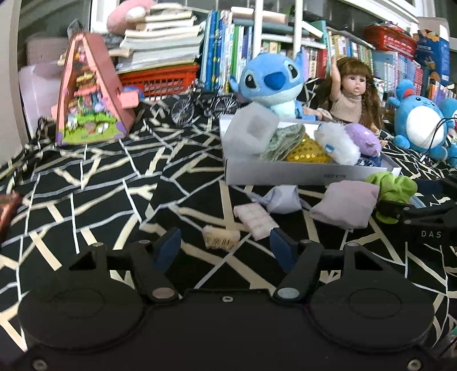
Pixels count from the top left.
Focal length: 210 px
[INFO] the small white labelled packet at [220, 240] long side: 32 millimeters.
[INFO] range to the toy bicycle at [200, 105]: 490 millimeters.
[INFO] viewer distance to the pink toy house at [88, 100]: 355 millimeters.
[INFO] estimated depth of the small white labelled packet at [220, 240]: 171 millimeters.
